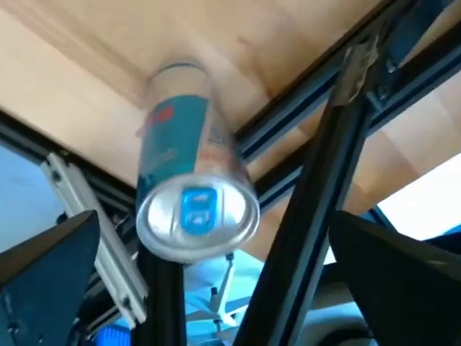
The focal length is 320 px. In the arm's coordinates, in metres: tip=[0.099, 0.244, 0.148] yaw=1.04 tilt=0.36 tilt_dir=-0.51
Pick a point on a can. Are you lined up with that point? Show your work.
Can: pixel (197, 208)
Where the gripper would land: (215, 176)
Gap right in the image ≈ -0.007 m
Gap up in the image ≈ -0.012 m
Image right, in the arm's axes = (cos(yaw), sin(yaw)) = (cos(1.04), sin(1.04)) = (0.506, 0.862)
Image up, in the arm's axes = (-sin(yaw), cos(yaw)) = (-0.862, 0.506)
Move = gap right × image right + gap up × image up = -0.007 × (0.506, 0.862) + (-0.012) × (-0.862, 0.506) = (0.007, -0.012) m
New position = tip + move = (0.099, 0.244) + (0.007, -0.012) = (0.106, 0.232) m
Length of the move = √(0.007² + (-0.012)²) = 0.014 m
Lined up (within 0.02 m)? 0.014 < 0.02, so yes
